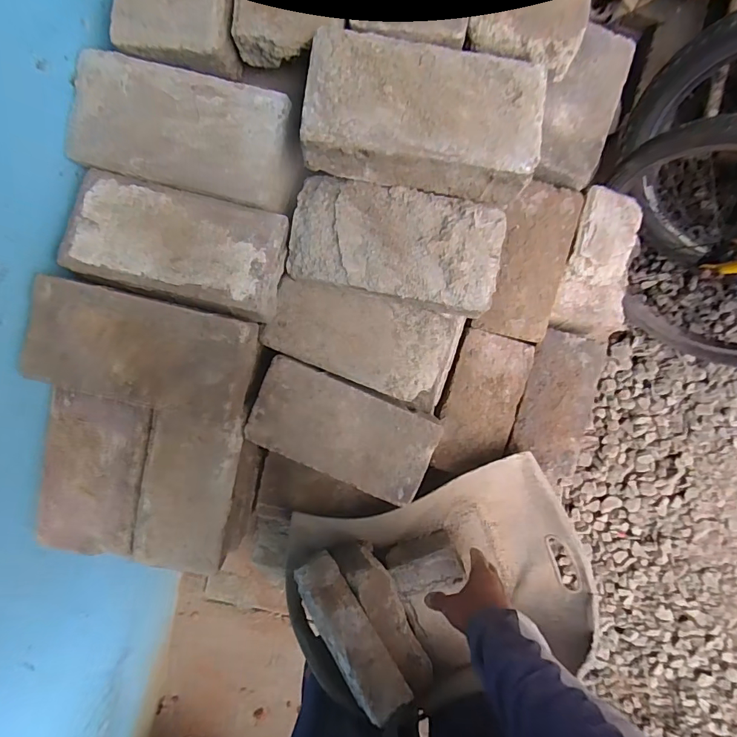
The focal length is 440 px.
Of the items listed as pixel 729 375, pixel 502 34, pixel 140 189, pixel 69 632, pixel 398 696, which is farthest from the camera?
pixel 729 375

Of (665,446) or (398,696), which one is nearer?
(398,696)

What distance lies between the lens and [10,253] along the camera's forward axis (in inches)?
15.93

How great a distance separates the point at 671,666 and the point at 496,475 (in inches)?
35.28

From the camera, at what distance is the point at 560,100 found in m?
0.59

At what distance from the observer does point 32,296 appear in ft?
1.42

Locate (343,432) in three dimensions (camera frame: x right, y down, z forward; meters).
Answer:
(-0.029, 0.073, 0.504)

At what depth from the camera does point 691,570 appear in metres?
1.02

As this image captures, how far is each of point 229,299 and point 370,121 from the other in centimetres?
20.7

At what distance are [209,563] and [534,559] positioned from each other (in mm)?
488

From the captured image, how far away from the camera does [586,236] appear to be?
609 mm

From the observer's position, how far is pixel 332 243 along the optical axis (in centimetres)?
43.6

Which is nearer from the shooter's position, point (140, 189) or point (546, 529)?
point (140, 189)

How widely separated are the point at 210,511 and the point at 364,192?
0.39 metres

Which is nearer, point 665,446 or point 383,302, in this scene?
point 383,302

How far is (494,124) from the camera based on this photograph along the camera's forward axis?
38.1 cm

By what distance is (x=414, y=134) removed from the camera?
376mm

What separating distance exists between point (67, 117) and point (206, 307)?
0.23 metres

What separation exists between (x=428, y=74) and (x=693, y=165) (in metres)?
0.97

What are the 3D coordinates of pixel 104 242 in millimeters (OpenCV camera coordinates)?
(-258, -123, 433)

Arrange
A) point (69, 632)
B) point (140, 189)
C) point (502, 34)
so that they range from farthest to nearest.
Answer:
point (69, 632) > point (140, 189) > point (502, 34)

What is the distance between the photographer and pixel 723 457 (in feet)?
3.25

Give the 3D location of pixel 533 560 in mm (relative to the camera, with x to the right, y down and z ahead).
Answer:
(260, 303, 698)
